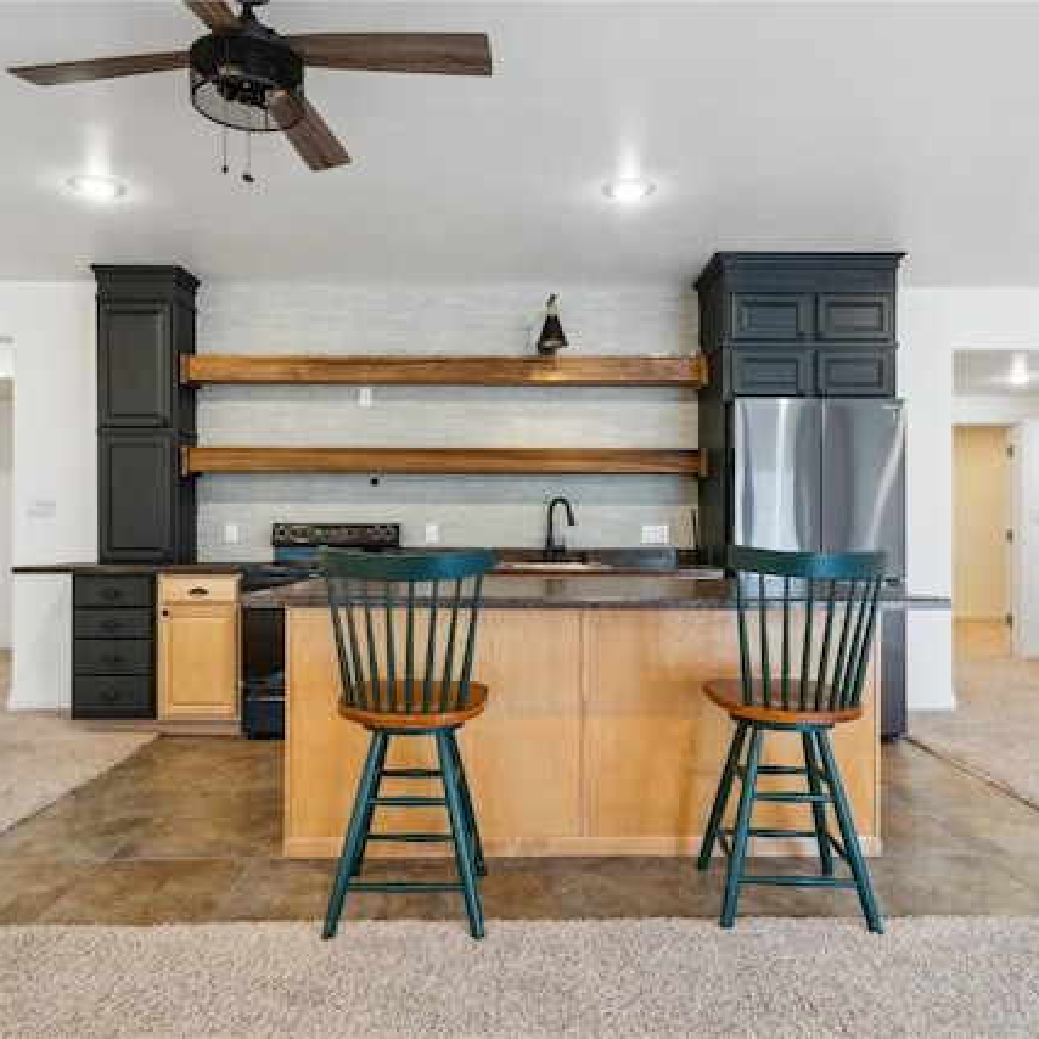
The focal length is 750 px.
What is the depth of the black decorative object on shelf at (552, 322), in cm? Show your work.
Edges: (556, 294), (541, 356)
Actual size ≈ 35.4 cm
Apparent size = √((556 - 541)² + (356 - 294)²) = 64 px
Depth = focal length · actual size / apparent size = 750 · 35.4 / 64 = 414.8 cm
